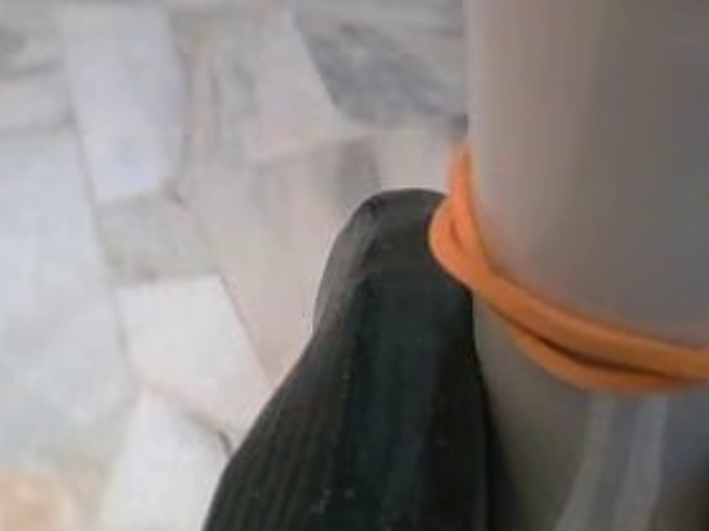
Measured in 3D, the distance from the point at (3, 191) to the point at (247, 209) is 251 millimeters.
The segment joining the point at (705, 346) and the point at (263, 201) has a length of 1160 millimeters.
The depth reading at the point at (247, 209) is 1198 millimeters.
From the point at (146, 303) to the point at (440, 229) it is 1043 millimeters.
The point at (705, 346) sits 61 millimeters from the camera.
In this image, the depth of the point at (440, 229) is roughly 67 millimeters.
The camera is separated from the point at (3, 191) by 1152 millimeters.
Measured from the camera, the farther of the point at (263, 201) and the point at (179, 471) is the point at (263, 201).
